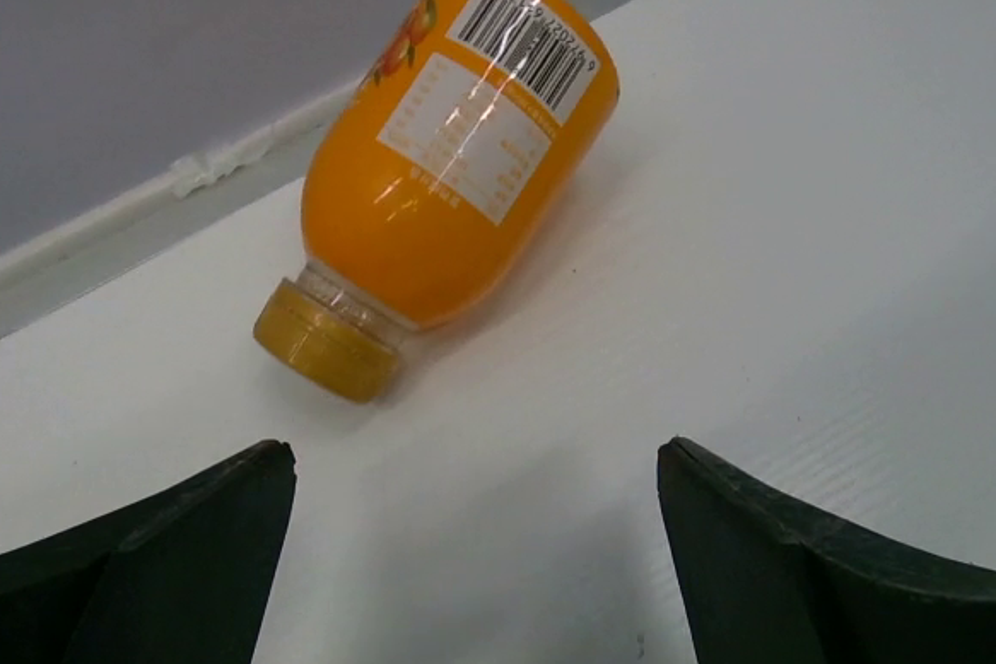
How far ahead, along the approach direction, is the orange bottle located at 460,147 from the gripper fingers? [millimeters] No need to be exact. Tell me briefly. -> That'd be 63 mm.
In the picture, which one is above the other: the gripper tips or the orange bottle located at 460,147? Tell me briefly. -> In the picture, the orange bottle located at 460,147 is above the gripper tips.
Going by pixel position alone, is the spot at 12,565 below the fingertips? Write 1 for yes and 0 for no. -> 1.
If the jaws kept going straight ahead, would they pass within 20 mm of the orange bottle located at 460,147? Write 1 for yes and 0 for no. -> 0
